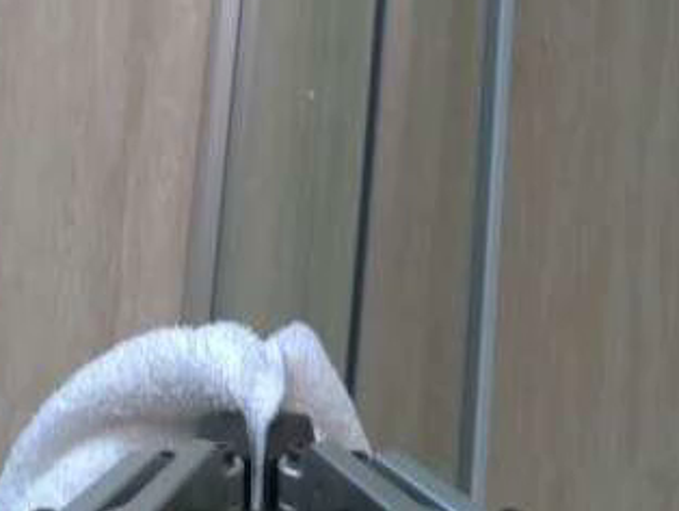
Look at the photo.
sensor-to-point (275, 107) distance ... 0.896 meters
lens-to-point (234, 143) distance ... 0.854 meters
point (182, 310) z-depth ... 0.845 meters
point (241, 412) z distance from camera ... 0.196 meters
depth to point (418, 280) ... 0.489 meters
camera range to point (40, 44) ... 0.781 meters
